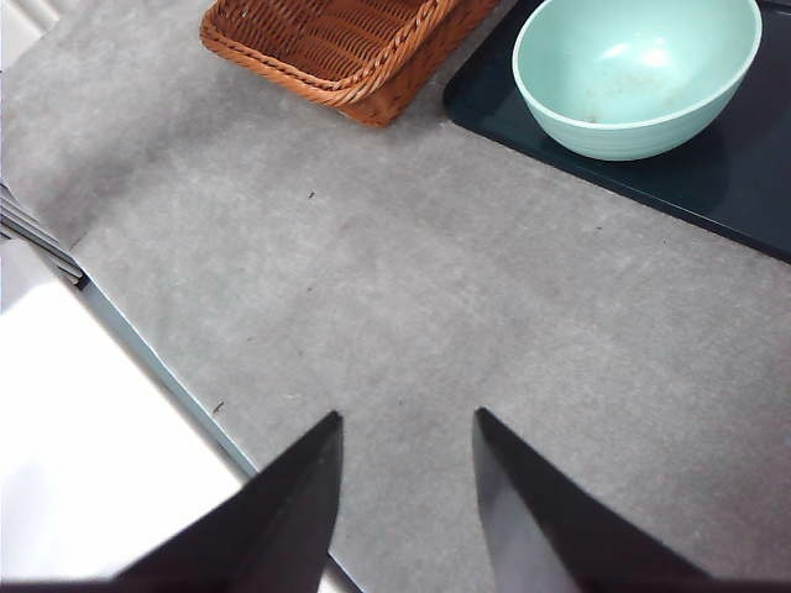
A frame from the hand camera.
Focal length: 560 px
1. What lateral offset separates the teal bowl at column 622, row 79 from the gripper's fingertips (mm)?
133mm right
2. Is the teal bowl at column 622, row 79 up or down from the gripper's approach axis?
up
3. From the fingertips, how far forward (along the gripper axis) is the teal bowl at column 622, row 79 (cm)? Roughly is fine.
27cm
